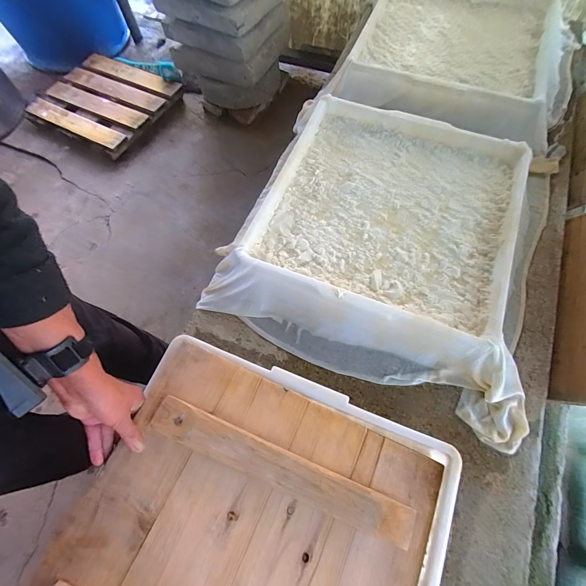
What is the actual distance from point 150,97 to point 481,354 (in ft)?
6.060

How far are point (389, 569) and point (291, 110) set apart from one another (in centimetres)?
180.5

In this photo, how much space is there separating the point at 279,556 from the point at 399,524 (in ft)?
0.519

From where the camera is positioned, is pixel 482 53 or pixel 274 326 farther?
pixel 482 53

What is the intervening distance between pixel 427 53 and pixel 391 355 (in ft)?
3.282

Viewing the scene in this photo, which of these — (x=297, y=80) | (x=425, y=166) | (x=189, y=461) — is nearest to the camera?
(x=189, y=461)

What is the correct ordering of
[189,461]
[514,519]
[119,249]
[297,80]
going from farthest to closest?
[297,80]
[119,249]
[514,519]
[189,461]

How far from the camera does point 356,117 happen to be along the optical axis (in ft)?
2.583

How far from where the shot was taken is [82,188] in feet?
4.813

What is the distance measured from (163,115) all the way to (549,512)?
1.969 meters

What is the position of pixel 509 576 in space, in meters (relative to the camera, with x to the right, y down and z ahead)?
(0.347, 0.454, 0.501)

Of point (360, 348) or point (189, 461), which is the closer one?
point (189, 461)

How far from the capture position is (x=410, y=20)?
44.27 inches

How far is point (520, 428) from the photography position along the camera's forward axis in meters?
0.567

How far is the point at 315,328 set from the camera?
2.016 ft

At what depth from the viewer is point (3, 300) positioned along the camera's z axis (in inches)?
12.20

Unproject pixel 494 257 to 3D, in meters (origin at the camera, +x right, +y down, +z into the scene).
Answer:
(0.419, -0.075, 0.649)

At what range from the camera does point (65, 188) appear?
147.8 centimetres

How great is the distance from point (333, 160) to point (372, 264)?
28.6cm

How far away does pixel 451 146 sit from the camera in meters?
0.780

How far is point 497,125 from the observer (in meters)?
0.898

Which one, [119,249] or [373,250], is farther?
[119,249]

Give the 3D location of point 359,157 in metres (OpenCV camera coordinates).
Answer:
(0.159, -0.323, 0.744)
